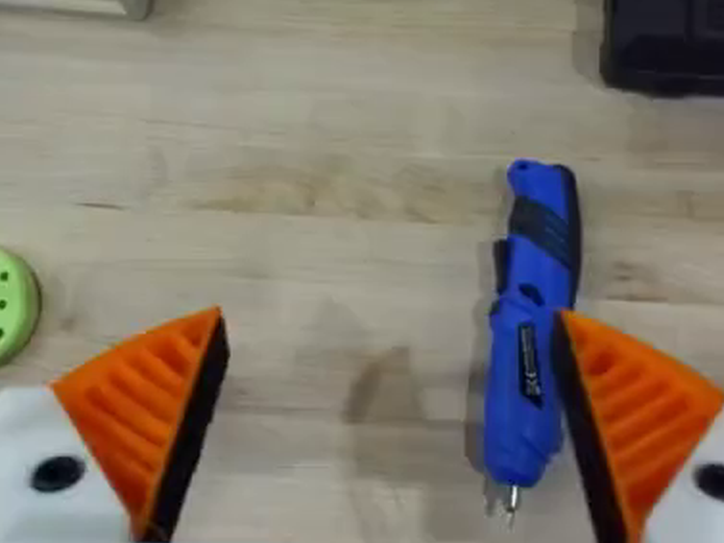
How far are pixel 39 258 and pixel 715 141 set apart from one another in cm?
47.3

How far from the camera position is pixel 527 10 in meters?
0.506

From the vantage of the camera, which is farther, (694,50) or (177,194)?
(177,194)

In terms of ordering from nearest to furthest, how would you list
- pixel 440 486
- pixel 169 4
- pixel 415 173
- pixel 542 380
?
pixel 542 380 < pixel 440 486 < pixel 415 173 < pixel 169 4

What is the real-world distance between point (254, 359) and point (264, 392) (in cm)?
2.3

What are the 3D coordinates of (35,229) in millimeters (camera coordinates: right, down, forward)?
(-230, -30, 499)

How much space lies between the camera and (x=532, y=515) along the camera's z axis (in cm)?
43.8

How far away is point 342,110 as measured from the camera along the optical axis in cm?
50.1

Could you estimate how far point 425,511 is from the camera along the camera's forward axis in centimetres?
44.3

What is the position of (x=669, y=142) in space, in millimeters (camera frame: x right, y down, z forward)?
(209, -88, 479)

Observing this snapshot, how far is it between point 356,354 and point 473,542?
14.0 centimetres

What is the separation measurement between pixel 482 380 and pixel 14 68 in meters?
0.409

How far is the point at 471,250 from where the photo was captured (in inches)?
18.67

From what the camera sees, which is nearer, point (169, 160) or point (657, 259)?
point (657, 259)

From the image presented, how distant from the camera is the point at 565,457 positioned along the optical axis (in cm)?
44.3

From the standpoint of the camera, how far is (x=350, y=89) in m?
0.504

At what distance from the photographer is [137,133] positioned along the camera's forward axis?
50.9 cm

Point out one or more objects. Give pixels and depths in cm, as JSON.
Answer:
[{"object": "blue screwdriver", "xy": [534, 342], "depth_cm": 41.7}]
